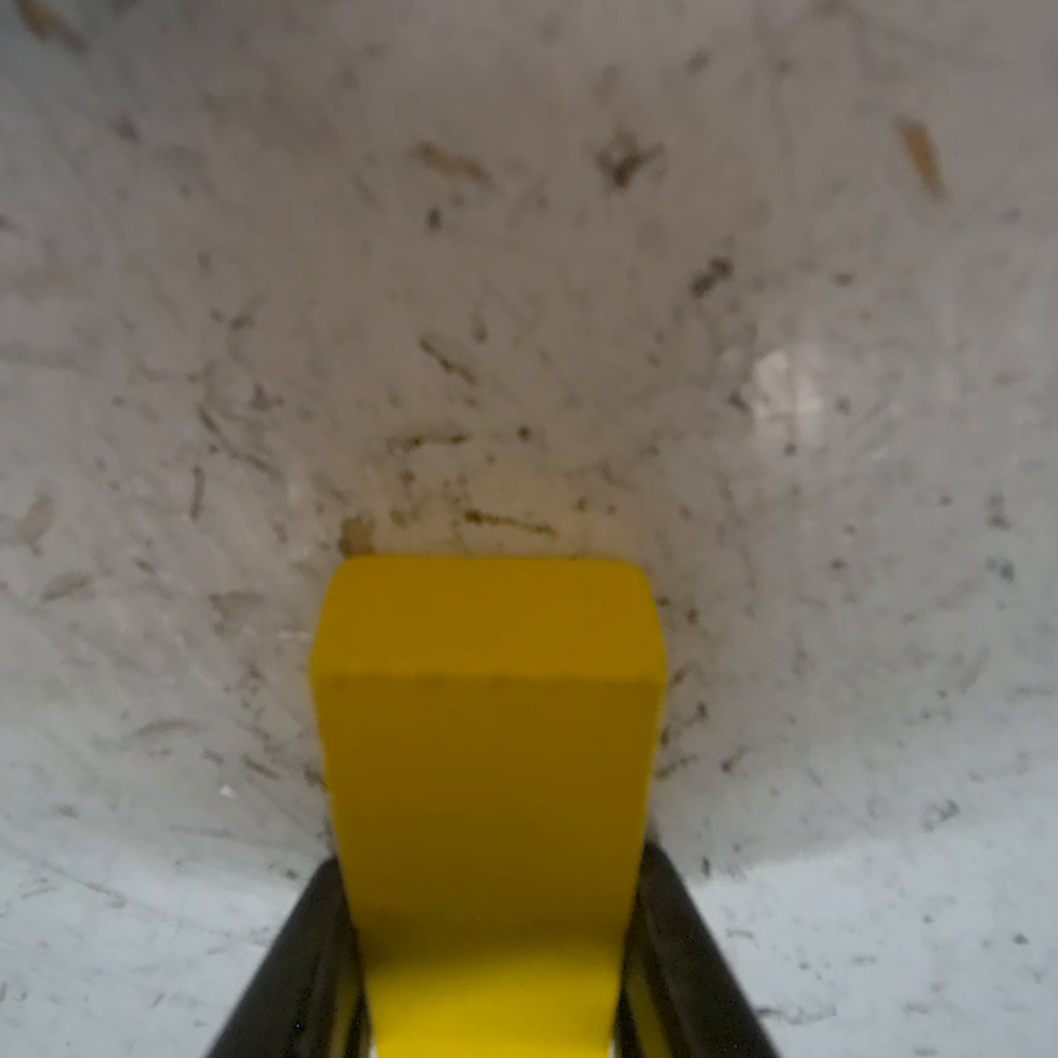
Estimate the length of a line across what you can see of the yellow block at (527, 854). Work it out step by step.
Actual size: about 3.0 cm
Edges: (340, 854), (639, 854)
Size in the image = 639 - 340 = 299 px
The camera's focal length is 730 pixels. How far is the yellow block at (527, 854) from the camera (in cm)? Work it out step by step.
Depth = focal length * actual size / size in the image = 730 * 3.0 / 299 = 7.3 cm
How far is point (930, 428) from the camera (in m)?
0.06
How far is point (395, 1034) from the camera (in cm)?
9.2
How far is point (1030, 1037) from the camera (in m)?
0.11
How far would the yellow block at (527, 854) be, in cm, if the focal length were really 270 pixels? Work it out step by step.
Depth = focal length * actual size / size in the image = 270 * 3.0 / 299 = 2.7 cm
